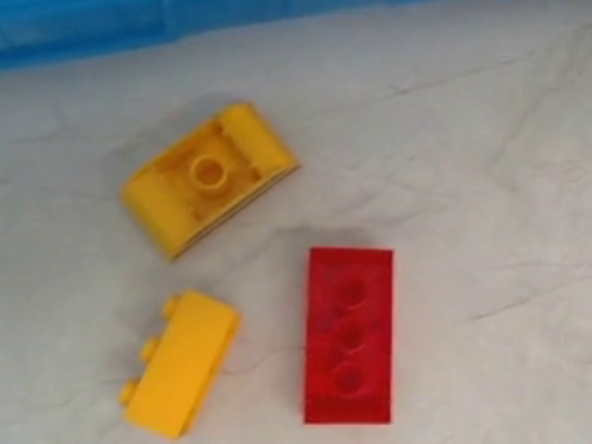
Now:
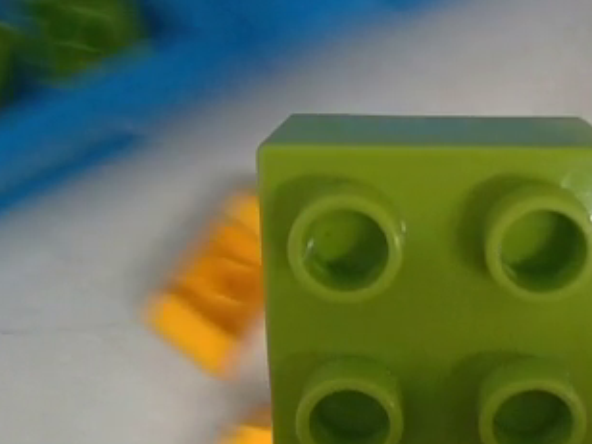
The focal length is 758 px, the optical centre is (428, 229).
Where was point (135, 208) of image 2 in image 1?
[135, 103]
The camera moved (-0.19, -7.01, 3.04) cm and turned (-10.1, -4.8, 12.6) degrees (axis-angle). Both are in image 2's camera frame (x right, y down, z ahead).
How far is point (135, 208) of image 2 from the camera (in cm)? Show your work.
In image 1: (135, 103)
Lens distortion: small
Without the rotation = (135, 103) rotated by (10.1, 4.8, -12.6) degrees = (161, 29)
Shift in y = 29 - 208 = -179 px
Pixels from centre = 29 - 229 = -200 px
Depth = (focal length · move down - pixels from centre · move ahead) / shift = (758 · (-7.01) - (-200) · 3.04) / (-179) = (-5313.58 - (-608)) / (-179) = -4705.58 / (-179) = 26.3 cm
